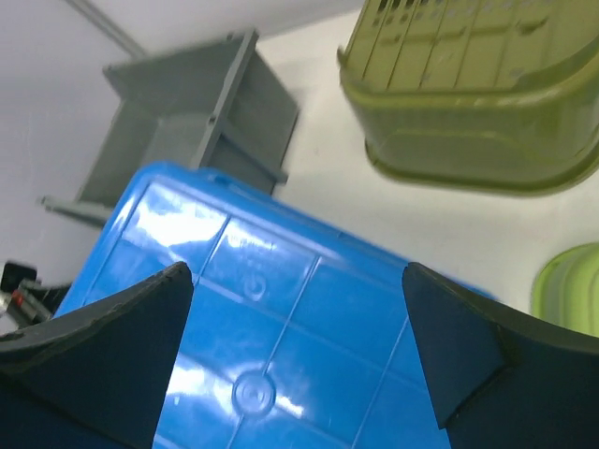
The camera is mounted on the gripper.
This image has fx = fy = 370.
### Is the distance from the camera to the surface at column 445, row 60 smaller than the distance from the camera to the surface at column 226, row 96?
Yep

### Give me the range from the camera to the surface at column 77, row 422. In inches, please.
2.9 in

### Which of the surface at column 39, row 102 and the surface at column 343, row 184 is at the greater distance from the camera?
The surface at column 39, row 102

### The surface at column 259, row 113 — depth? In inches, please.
21.3 in

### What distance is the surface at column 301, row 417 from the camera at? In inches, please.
9.7 in

